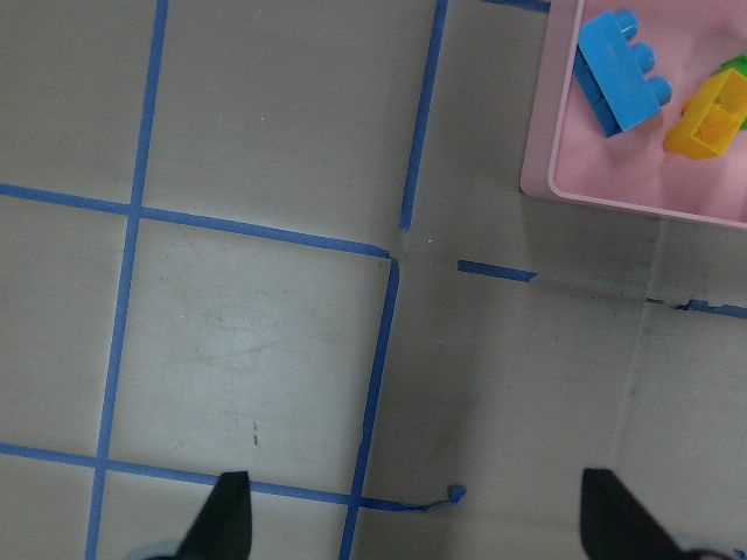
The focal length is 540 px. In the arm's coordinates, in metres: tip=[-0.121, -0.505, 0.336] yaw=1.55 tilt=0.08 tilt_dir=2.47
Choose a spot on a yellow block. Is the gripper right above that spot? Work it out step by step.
Yellow block: at (714, 113)
Spot straight below the gripper: (376, 324)
Offset right in the picture ≈ 0.279 m
Offset up in the picture ≈ 0.177 m
Picture right, in the arm's axes = (cos(yaw), sin(yaw)) = (cos(1.55), sin(1.55)) = (0.021, 1.000)
Picture up, in the arm's axes = (-sin(yaw), cos(yaw)) = (-1.000, 0.021)
Move = offset right × picture right + offset up × picture up = 0.279 × (0.021, 1.000) + 0.177 × (-1.000, 0.021) = (-0.171, 0.283) m
New position = tip + move = (-0.121, -0.505) + (-0.171, 0.283) = (-0.292, -0.222) m
Length of the move = √((-0.171)² + 0.283²) = 0.331 m
Lined up (within 0.02 m)? 0.331 ≥ 0.02, so no
